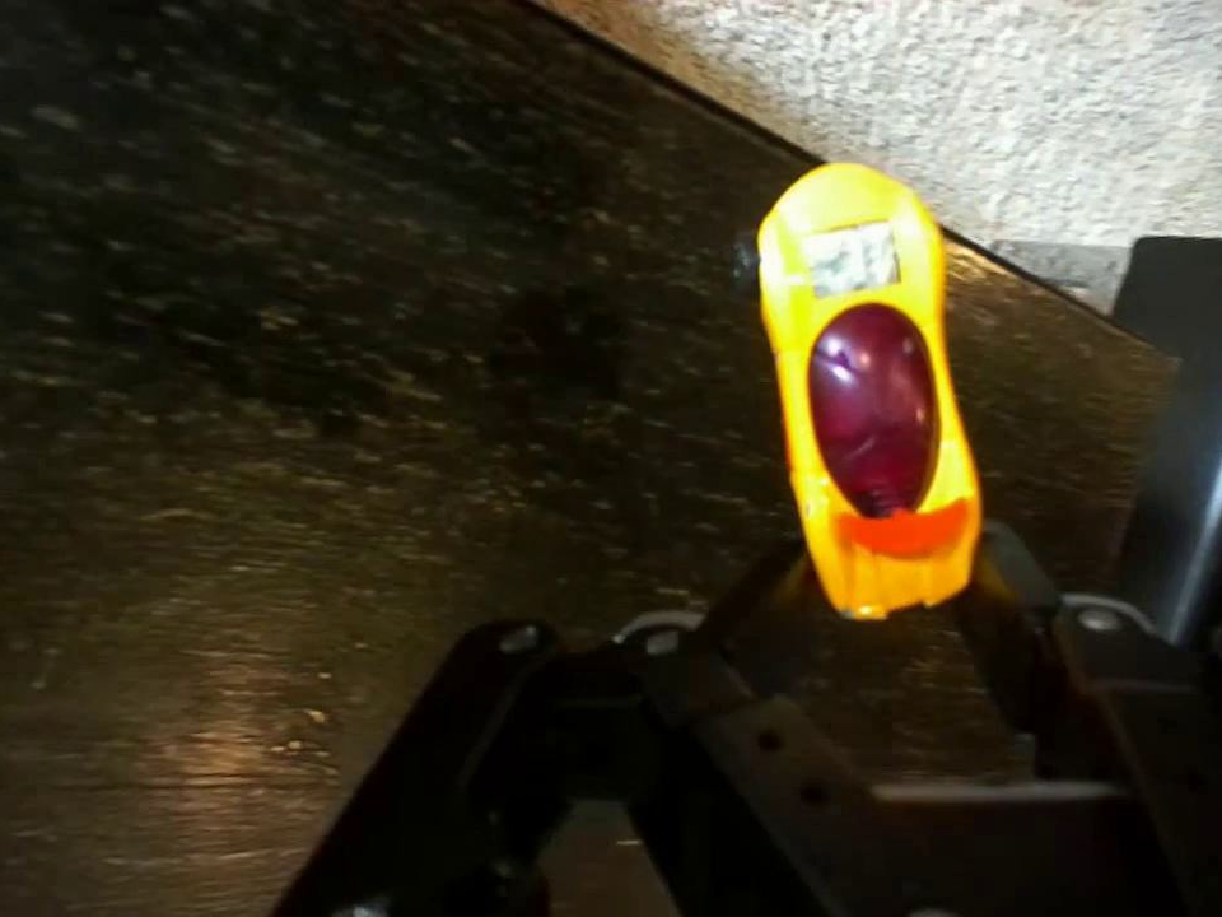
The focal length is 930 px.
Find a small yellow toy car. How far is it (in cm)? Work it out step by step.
Location: (853, 263)
Opposite edges: (836, 164), (901, 608)
Span in pixels = √((901 − 836)² + (608 − 164)²) = 449 px
Actual span ≈ 7.0 cm
Distance from the camera = focal length × actual span ÷ span in pixels = 930 × 7.0 ÷ 449 = 14.5 cm
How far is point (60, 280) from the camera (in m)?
0.152
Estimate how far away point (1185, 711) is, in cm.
9.8
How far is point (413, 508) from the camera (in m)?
0.191
